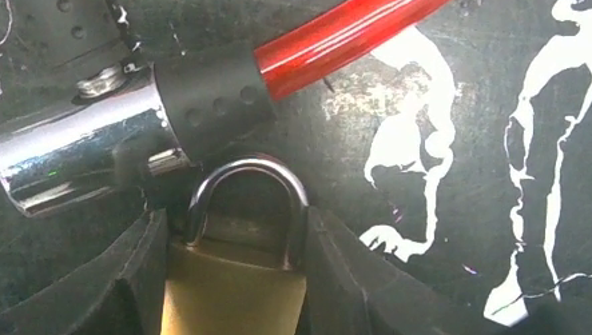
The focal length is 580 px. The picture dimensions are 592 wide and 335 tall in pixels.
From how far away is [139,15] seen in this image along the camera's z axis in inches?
5.24

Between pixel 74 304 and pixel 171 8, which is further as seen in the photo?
pixel 171 8

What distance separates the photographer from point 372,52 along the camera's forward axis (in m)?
0.143

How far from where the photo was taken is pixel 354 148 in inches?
5.93

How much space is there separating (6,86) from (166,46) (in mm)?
40

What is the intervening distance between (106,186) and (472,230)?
9.8 cm

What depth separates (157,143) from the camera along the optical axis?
0.119m

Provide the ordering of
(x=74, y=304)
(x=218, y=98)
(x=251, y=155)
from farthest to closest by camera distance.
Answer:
(x=251, y=155), (x=218, y=98), (x=74, y=304)

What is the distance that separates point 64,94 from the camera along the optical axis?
137mm

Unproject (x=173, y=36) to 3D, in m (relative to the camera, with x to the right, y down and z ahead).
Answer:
(-0.030, -0.031, 0.136)

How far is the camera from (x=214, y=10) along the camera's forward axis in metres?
0.135

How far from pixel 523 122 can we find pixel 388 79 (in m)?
0.038

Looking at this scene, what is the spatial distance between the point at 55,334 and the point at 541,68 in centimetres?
12.9

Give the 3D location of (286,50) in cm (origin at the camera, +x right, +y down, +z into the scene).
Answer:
(-0.2, -2.6, 12.6)

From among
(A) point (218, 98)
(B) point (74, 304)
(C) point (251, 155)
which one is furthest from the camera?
(C) point (251, 155)

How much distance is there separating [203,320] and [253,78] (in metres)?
0.065

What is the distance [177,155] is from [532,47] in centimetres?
9.2

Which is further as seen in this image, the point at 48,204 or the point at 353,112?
the point at 353,112

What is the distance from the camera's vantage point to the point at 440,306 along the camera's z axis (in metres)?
0.086

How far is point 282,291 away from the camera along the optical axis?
0.482ft

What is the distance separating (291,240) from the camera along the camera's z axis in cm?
15.1

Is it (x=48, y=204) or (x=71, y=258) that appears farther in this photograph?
(x=71, y=258)

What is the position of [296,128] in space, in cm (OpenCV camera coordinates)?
(0.0, -1.0, 14.7)
